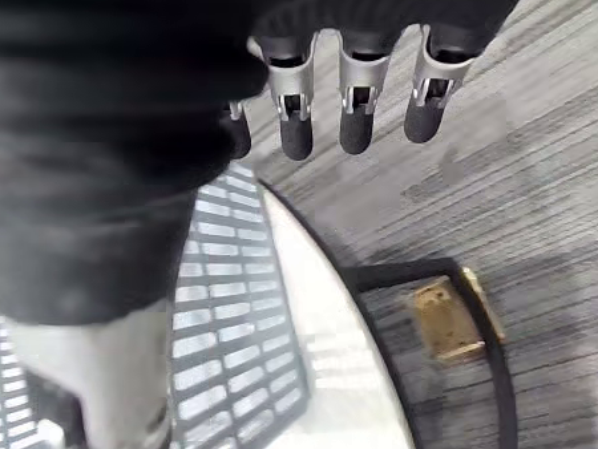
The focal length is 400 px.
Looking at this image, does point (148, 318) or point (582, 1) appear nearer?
point (148, 318)

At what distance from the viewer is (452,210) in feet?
2.342

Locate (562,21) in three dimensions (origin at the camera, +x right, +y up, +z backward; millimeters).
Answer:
(411, 317, -645)

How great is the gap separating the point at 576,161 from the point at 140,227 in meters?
0.716

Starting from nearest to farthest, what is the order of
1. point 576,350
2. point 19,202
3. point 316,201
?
point 19,202 → point 576,350 → point 316,201

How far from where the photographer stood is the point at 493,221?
67.8 cm

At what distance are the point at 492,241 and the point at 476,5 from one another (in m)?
0.658

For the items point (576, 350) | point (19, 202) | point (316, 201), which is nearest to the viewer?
point (19, 202)

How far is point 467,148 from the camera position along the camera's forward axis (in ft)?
2.320

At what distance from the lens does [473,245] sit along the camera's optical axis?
2.271ft

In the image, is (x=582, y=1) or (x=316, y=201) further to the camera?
(x=316, y=201)

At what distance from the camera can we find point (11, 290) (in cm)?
6.2

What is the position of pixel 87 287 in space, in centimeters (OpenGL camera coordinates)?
(-3.4, -1.0, -6.3)

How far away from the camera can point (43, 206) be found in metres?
0.056

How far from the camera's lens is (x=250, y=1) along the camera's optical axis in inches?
2.43

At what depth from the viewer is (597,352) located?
598mm

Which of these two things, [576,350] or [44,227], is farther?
[576,350]

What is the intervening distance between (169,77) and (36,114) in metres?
0.017

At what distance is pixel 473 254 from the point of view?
2.269ft

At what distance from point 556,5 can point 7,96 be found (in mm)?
816

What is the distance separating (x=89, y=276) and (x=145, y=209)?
1.5 centimetres

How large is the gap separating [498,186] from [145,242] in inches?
27.91

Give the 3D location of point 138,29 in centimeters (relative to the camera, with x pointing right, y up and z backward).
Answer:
(-1.9, 2.3, -4.6)
